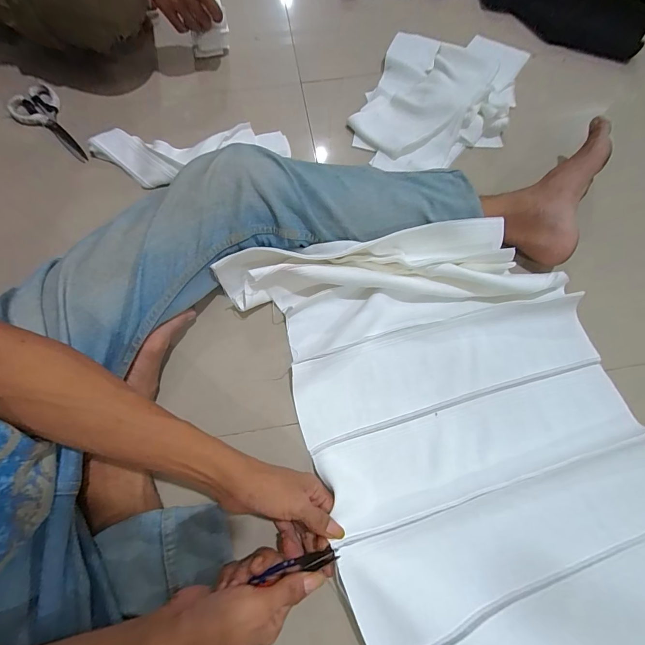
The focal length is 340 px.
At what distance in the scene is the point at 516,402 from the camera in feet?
1.47

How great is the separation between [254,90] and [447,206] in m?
0.43

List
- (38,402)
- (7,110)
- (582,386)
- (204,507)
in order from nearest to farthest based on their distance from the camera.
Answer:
1. (38,402)
2. (204,507)
3. (582,386)
4. (7,110)

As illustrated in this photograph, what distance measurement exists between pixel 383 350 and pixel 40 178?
64.2cm

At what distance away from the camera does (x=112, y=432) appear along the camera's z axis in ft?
0.97

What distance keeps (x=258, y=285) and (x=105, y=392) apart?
0.714ft

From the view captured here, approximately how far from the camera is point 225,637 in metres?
0.27

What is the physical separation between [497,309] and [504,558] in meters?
0.29

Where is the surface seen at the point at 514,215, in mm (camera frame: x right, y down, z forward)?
(268, -150, 482)

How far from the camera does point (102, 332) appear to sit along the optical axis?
0.38 meters

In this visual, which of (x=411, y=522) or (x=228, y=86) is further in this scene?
(x=228, y=86)

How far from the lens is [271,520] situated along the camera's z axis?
0.39 metres

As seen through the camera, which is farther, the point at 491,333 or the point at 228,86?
the point at 228,86

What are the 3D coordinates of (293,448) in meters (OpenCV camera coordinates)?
(-0.035, 0.152, 0.417)

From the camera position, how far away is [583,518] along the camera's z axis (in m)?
0.40

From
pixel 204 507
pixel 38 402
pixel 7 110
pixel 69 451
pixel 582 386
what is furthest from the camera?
pixel 7 110

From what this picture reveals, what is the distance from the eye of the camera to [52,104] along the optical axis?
631 mm

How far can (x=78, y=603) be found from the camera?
0.30 m

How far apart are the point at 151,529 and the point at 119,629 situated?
0.261 feet

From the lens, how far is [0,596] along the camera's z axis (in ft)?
0.94

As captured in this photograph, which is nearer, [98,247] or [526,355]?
[98,247]

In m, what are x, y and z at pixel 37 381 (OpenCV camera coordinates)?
(-0.223, 0.046, 0.270)

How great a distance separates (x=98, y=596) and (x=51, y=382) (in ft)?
0.66
